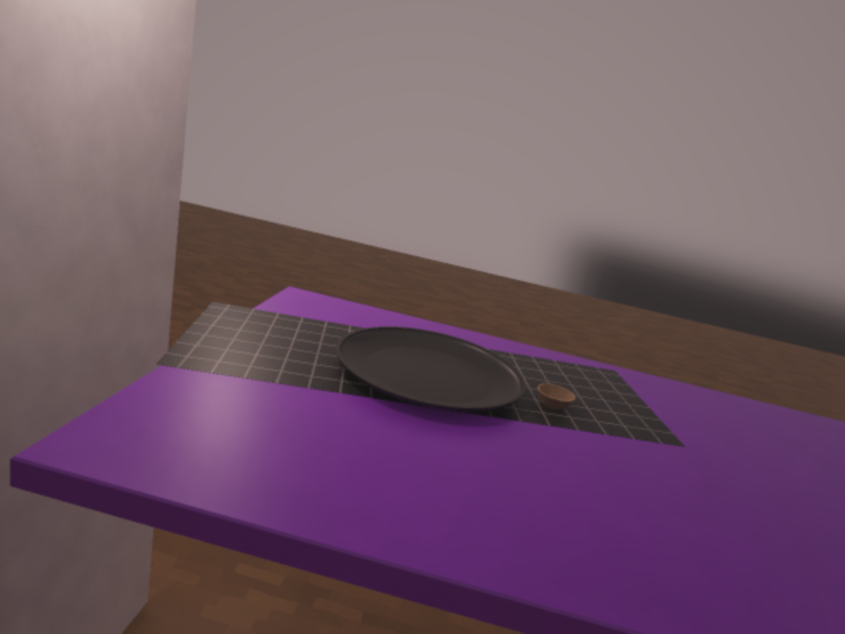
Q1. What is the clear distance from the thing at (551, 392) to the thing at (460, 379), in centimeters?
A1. 1.7

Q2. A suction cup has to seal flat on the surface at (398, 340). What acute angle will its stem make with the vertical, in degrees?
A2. 15

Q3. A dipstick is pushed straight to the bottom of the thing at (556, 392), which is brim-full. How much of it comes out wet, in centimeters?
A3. 1.3

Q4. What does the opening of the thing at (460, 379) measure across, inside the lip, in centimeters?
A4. 24.8

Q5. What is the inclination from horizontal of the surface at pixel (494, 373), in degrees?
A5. 13

